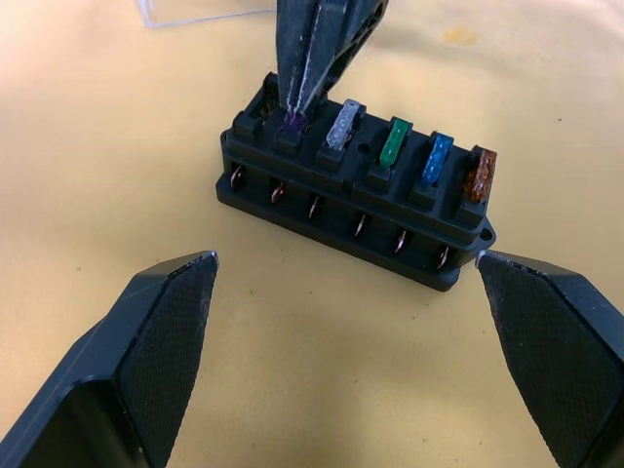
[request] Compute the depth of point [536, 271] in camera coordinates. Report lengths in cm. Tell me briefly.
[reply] Its depth is about 7.8 cm.
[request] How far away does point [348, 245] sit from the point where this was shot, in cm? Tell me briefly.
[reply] 14.0 cm, roughly.
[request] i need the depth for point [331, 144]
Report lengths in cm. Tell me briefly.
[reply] That's 12.5 cm.
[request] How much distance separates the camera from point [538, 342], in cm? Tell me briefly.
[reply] 7.5 cm from the camera.
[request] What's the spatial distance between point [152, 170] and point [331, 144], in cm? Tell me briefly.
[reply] The distance is about 8.0 cm.
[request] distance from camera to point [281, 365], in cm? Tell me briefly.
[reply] Roughly 12.2 cm.
